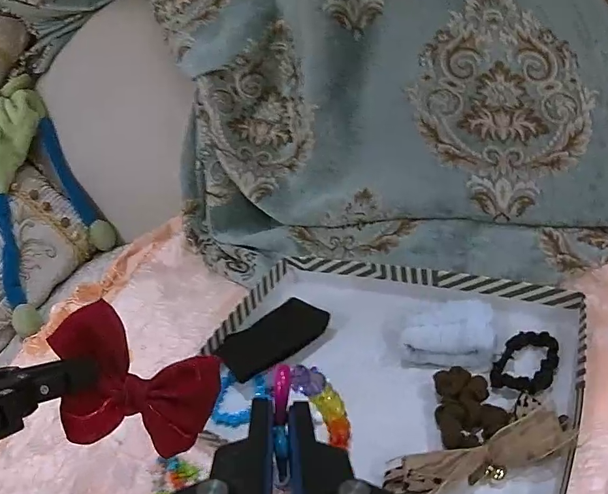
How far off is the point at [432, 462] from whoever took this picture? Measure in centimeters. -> Somewhere near 21.8 centimeters.
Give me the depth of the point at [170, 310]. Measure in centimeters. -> Roughly 51.8 centimeters from the viewpoint.
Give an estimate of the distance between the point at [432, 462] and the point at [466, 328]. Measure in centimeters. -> Somewhere around 12.1 centimeters.
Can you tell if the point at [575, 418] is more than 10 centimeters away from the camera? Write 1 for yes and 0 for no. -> 1
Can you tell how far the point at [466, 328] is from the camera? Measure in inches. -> About 12.0 inches from the camera.
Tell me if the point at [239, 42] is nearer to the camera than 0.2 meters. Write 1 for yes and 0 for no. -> 0
